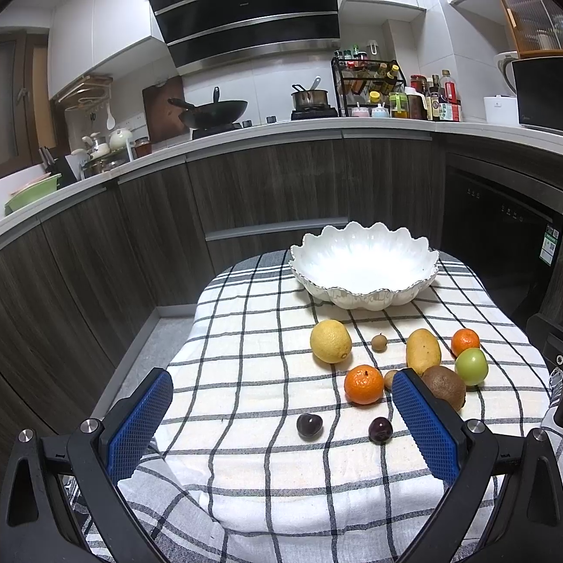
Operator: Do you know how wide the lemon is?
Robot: Approx. 5.3 centimeters
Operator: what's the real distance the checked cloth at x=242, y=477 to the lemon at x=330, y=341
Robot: Approx. 19.3 centimeters
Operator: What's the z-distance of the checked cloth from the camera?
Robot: Approx. 22.8 centimeters
